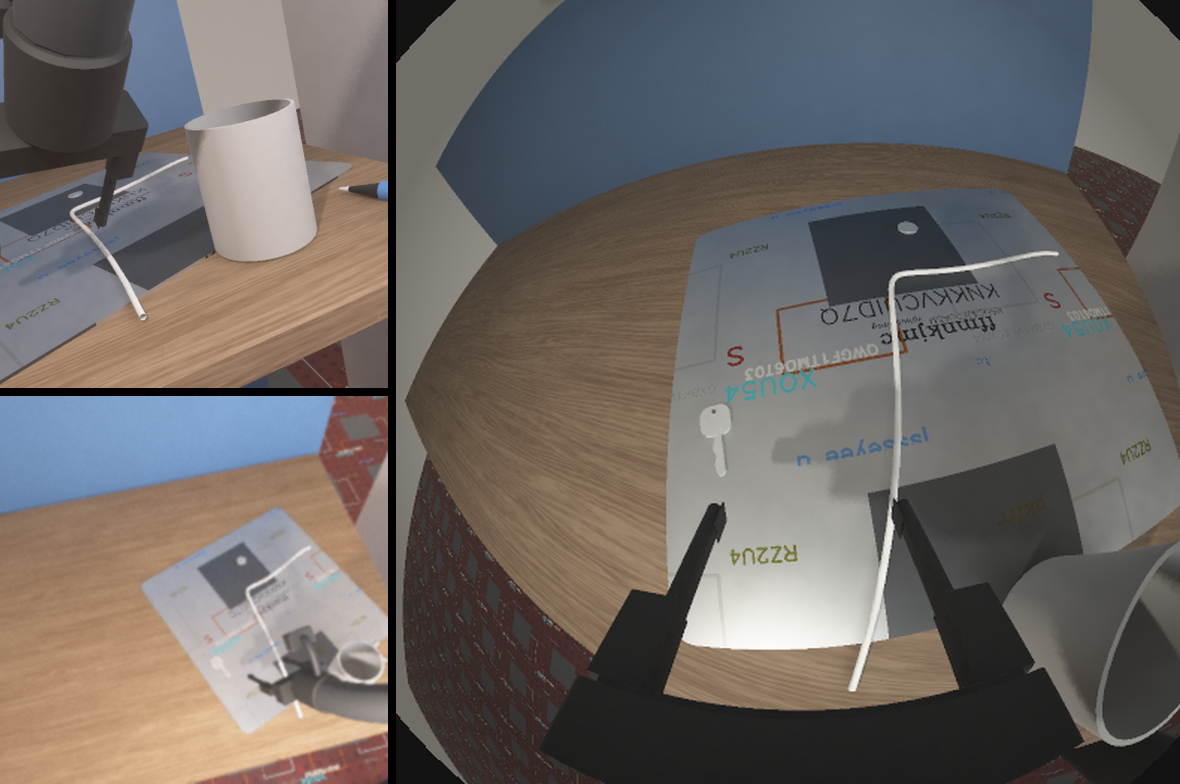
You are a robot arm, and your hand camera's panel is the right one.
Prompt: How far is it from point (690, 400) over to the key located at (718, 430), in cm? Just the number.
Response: 4.1

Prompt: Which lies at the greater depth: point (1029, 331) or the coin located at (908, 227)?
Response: coin located at (908, 227)

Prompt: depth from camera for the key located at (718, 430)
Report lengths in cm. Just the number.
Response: 23.2

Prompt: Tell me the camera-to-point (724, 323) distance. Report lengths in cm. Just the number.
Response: 28.6

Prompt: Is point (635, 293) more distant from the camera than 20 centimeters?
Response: Yes

